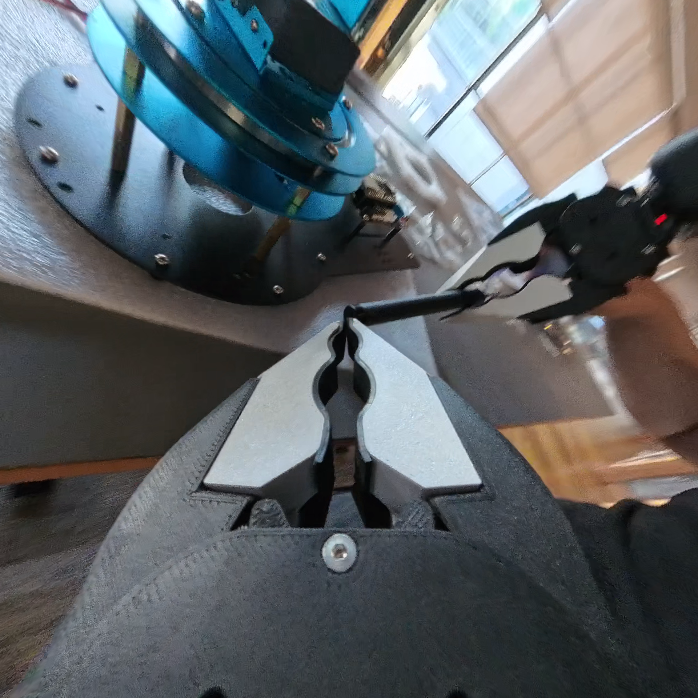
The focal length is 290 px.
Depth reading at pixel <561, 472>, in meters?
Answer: around 3.038 metres
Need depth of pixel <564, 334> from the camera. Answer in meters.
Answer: around 0.691 metres
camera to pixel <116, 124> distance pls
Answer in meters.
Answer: around 0.118 metres
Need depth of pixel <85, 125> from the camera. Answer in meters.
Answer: around 0.134 metres
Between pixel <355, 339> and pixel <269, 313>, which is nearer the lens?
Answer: pixel <355, 339>
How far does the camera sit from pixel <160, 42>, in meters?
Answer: around 0.098 metres
